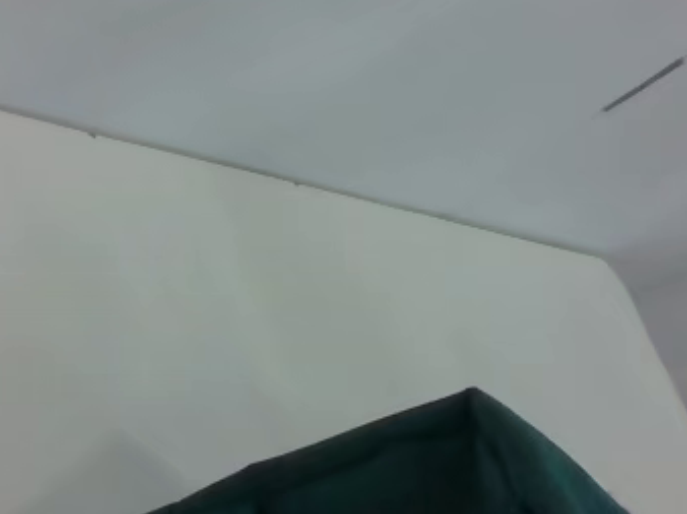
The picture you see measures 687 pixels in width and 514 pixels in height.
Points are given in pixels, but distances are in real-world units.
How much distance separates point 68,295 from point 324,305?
0.510 ft

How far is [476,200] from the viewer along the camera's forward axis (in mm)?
674

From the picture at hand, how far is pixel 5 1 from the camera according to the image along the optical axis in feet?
1.25

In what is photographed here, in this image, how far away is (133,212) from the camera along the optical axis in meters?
0.47

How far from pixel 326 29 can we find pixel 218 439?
0.511 ft

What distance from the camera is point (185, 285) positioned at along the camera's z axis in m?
0.47

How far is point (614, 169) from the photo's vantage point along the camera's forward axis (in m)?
0.70

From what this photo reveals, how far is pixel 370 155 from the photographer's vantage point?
57.6 centimetres

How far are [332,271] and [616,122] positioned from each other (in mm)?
177

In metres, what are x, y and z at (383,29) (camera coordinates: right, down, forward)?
(0.014, -0.086, 0.477)

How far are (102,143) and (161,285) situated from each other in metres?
0.06

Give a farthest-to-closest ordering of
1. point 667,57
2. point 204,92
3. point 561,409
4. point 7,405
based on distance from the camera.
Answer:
point 561,409 > point 667,57 > point 204,92 > point 7,405

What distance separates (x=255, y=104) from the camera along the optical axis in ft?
1.62

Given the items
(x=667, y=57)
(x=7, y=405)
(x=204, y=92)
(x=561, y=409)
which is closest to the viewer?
(x=7, y=405)

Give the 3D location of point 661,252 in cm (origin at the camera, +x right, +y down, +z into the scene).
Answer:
(22.1, -0.2, 89.4)

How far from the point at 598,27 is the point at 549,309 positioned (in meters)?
0.24

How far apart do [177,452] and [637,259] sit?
21.19 inches

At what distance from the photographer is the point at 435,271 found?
64.6cm

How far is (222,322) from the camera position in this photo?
47.6 centimetres

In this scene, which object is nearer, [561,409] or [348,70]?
[348,70]

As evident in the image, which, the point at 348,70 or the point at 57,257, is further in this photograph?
the point at 348,70

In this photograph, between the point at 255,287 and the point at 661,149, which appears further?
the point at 661,149

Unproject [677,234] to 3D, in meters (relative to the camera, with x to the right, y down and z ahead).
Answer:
(0.224, -0.014, 0.864)
